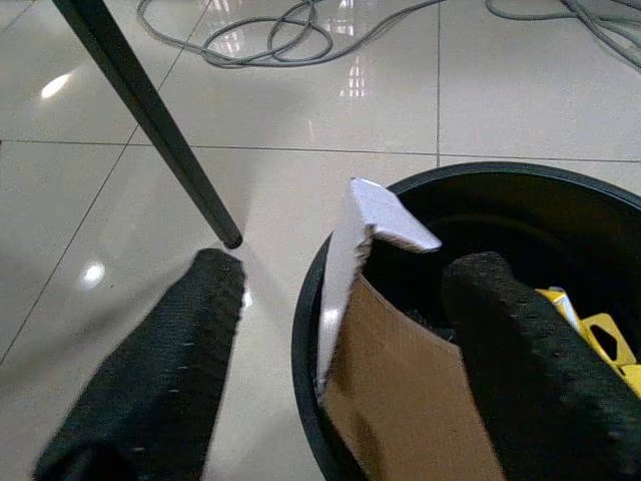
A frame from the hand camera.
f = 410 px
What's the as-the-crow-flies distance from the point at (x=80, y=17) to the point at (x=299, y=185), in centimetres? Approximately 37.6 cm
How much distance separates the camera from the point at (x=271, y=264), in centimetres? Approximately 55.6 cm
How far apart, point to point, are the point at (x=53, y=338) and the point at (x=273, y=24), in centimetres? Approximately 73.3 cm
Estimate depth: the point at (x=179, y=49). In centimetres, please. Approximately 87.0 cm
